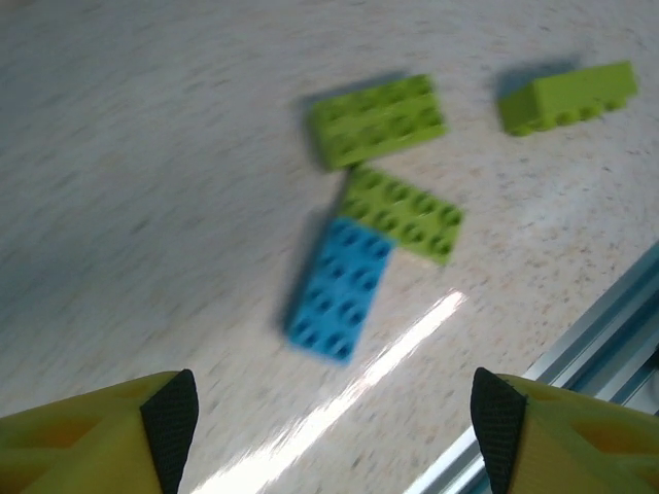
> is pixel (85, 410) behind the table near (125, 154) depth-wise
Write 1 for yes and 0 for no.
0
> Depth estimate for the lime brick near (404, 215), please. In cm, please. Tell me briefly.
The estimated depth of the lime brick near (404, 215) from the camera is 20.2 centimetres.
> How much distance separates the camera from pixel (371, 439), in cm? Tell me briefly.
Relative to the camera, pixel (371, 439) sits at a depth of 20.6 centimetres.
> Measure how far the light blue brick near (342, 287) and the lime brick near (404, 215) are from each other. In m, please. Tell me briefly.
The light blue brick near (342, 287) and the lime brick near (404, 215) are 0.050 metres apart.
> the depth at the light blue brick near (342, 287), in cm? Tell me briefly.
The distance between the lens and the light blue brick near (342, 287) is 18.4 centimetres.
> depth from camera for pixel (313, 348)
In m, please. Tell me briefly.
The z-distance from the camera to pixel (313, 348) is 0.180 metres.
